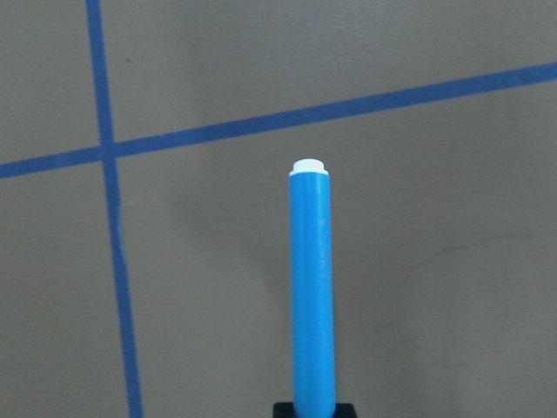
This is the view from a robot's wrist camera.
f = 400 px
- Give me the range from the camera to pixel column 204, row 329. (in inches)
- roughly 10.3 inches
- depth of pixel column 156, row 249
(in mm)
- roughly 265 millimetres
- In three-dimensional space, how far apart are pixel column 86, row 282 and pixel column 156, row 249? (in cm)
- roughly 5.5 centimetres
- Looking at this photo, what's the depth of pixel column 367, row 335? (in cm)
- roughly 24.7 centimetres
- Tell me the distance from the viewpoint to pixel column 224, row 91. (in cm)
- roughly 25.7 centimetres
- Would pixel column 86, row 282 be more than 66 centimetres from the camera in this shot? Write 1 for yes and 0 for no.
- 0
